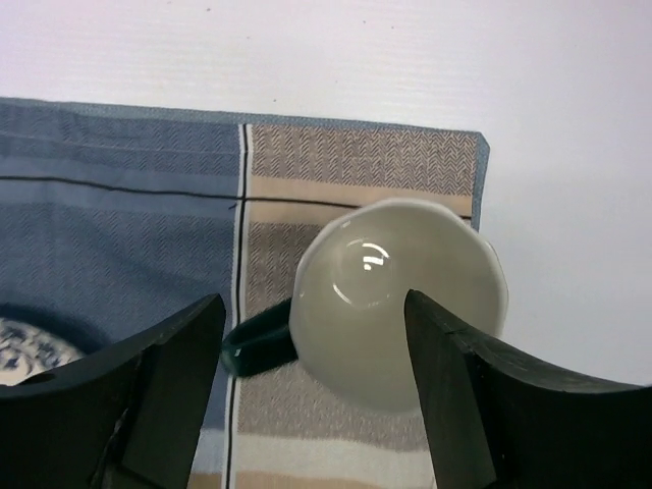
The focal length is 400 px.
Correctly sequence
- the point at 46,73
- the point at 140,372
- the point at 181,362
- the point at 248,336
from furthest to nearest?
the point at 46,73
the point at 248,336
the point at 181,362
the point at 140,372

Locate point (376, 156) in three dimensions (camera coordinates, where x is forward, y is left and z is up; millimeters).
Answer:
(259, -31, 59)

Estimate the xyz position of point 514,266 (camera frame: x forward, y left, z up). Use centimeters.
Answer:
(27.2, -12.7, -1.3)

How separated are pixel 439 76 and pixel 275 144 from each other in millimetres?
116

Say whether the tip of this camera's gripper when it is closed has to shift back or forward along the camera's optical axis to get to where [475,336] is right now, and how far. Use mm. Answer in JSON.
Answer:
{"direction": "back", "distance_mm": 52}

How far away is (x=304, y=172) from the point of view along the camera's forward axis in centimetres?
25.5

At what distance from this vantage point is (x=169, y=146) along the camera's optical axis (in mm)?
248

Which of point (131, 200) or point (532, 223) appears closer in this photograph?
point (131, 200)

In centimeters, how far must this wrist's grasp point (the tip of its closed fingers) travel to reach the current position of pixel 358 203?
12.1

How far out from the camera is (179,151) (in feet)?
0.82

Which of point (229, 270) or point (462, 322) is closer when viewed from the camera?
point (462, 322)

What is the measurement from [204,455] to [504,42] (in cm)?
33.6

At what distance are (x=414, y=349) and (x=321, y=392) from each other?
147 mm

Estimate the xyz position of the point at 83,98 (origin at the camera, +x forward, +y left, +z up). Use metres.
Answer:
(0.248, 0.152, 0.093)

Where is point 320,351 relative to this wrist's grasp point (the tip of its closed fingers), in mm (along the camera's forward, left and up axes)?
(11, -2, -22)

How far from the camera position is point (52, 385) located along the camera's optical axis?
0.07 meters

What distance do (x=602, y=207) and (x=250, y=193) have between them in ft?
0.78

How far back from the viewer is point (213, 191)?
250mm

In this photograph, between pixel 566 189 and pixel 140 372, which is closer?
pixel 140 372

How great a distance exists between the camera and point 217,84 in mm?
253

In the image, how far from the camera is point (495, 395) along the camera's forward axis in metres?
0.07

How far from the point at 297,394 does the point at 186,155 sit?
169 millimetres

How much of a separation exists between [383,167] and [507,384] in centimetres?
20.8

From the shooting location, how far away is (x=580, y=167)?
271 millimetres

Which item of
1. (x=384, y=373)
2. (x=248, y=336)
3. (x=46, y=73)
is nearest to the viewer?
(x=384, y=373)

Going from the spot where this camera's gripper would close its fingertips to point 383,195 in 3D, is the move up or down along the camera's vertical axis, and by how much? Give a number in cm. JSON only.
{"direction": "up", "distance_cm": 5.3}

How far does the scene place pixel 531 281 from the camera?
27.3 centimetres
